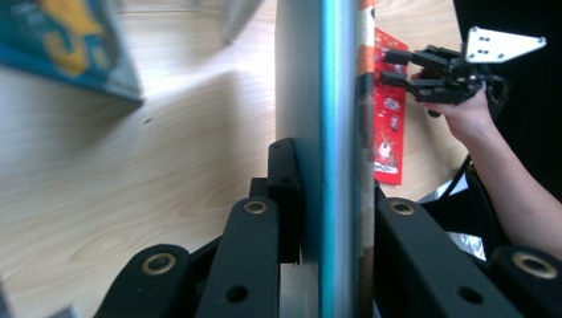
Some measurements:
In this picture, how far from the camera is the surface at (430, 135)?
533 mm
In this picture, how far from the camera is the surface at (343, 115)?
63 mm
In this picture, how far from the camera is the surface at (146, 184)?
284 mm
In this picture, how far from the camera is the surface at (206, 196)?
313 mm
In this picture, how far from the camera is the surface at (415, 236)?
64 mm
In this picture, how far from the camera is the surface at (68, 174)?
253 mm
